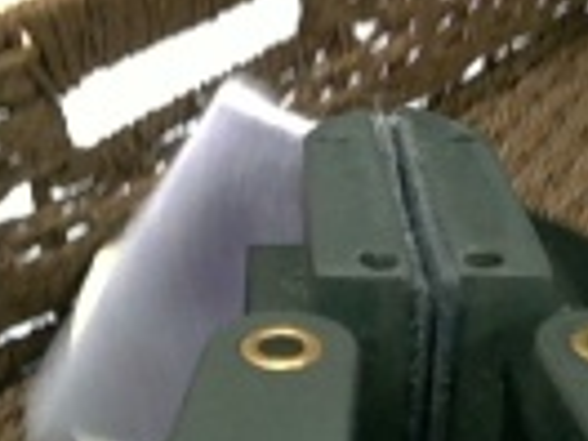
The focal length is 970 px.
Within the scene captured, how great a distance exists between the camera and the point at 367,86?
302 mm

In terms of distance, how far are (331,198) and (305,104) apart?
196 mm

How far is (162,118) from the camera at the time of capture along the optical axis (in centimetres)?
26.3

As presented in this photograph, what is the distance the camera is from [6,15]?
214mm

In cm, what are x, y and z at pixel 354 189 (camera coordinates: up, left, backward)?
(0.3, -0.6, -9.6)

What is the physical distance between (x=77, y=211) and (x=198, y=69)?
0.051 metres

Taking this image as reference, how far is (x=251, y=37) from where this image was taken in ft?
0.894

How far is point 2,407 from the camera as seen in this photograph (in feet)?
0.882

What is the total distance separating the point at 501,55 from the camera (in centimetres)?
34.5

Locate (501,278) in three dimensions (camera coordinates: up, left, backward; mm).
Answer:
(-5, -17, -80)

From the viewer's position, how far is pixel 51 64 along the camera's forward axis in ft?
0.744

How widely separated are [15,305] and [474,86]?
0.177 m

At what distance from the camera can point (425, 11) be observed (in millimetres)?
302

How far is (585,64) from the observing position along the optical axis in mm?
356

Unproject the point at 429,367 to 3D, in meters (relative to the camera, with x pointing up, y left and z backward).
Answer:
(-0.012, -0.012, -0.084)

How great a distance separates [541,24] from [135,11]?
17.6 centimetres
